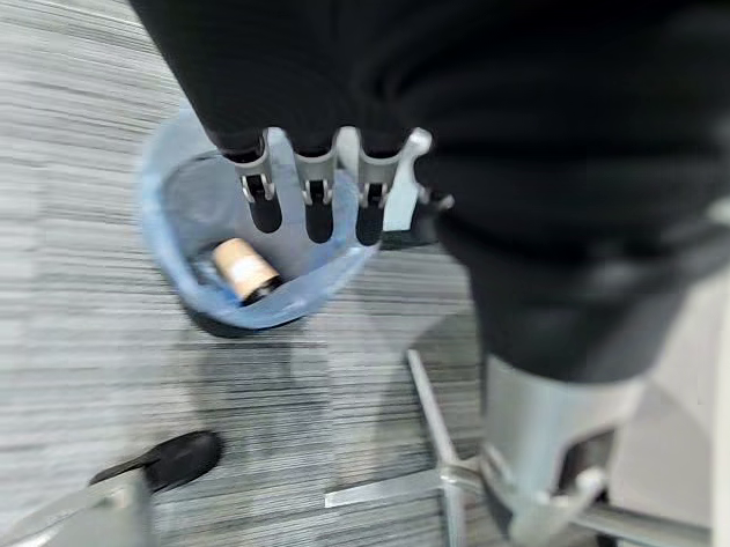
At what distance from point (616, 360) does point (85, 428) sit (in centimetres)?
62.7

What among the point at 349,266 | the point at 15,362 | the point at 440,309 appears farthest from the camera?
the point at 440,309

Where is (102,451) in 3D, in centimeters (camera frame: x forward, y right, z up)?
(48.5, -35.6, -24.2)

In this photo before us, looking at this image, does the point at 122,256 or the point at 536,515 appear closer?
the point at 536,515

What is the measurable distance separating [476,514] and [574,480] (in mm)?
690

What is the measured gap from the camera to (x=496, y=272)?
64 millimetres

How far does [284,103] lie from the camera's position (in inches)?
3.55

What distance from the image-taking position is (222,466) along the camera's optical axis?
0.529 m

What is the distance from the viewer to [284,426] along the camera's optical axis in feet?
1.868

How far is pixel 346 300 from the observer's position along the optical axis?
662 millimetres

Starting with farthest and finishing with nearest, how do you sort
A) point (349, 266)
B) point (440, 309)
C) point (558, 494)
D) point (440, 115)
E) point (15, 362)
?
1. point (440, 309)
2. point (15, 362)
3. point (349, 266)
4. point (558, 494)
5. point (440, 115)

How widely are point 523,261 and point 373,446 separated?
62.4cm

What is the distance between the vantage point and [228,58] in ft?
0.258

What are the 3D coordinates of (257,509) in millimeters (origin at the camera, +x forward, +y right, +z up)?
(530, -162, -356)

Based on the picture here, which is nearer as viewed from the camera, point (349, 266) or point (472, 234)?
point (472, 234)

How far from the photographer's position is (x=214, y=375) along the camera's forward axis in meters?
0.555

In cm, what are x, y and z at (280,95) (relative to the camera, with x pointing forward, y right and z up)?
(8.8, -2.0, 4.1)

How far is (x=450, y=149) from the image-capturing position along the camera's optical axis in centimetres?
6.7

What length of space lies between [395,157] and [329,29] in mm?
85

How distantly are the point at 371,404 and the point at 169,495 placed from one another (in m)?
0.325

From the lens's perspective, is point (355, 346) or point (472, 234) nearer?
point (472, 234)

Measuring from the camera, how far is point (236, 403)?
1.823ft

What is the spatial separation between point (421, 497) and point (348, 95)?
2.264 ft
